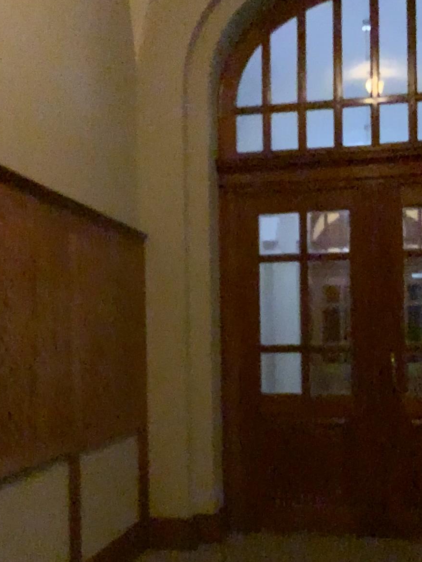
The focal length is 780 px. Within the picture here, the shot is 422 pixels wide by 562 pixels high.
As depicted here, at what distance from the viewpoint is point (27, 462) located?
12.0 ft

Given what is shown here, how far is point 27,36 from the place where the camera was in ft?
12.9

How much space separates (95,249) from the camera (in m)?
4.66

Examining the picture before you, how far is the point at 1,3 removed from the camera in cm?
365

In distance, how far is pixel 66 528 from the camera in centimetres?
414

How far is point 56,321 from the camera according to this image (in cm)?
406

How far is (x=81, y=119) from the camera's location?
15.3 feet
